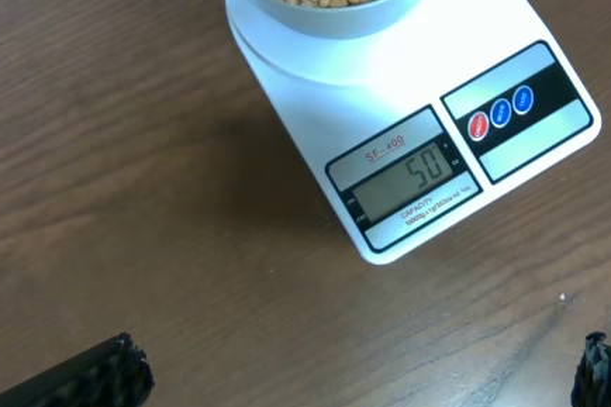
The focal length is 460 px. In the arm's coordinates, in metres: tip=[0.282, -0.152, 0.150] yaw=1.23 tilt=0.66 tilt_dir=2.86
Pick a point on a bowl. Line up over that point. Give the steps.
Bowl: at (358, 20)
Where the gripper would land: (373, 329)
Offset right in the picture ≈ -0.007 m
Offset up in the picture ≈ 0.139 m
Picture right, in the arm's axes = (cos(yaw), sin(yaw)) = (cos(1.23), sin(1.23)) = (0.334, 0.942)
Picture up, in the arm's axes = (-sin(yaw), cos(yaw)) = (-0.942, 0.334)
Move = offset right * picture right + offset up * picture up = -0.007 * (0.334, 0.942) + 0.139 * (-0.942, 0.334) = (-0.133, 0.040) m
Goal = tip + move = (0.282, -0.152) + (-0.133, 0.040) = (0.149, -0.112) m
Distance to move = sqrt((-0.133)^2 + 0.040^2) = 0.139 m
Lined up to begin with (within 0.02 m)? 0.139 >= 0.02, so no
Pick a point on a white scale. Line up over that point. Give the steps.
White scale: at (434, 109)
Where the gripper would land: (373, 329)
Offset right in the picture ≈ 0.032 m
Offset up in the picture ≈ 0.116 m
Picture right, in the arm's axes = (cos(yaw), sin(yaw)) = (cos(1.23), sin(1.23)) = (0.334, 0.942)
Picture up, in the arm's axes = (-sin(yaw), cos(yaw)) = (-0.942, 0.334)
Move = offset right * picture right + offset up * picture up = 0.032 * (0.334, 0.942) + 0.116 * (-0.942, 0.334) = (-0.099, 0.069) m
Goal = tip + move = (0.282, -0.152) + (-0.099, 0.069) = (0.183, -0.083) m
Distance to move = sqrt((-0.099)^2 + 0.069^2) = 0.121 m
Lined up to begin with (within 0.02 m)? 0.121 >= 0.02, so no
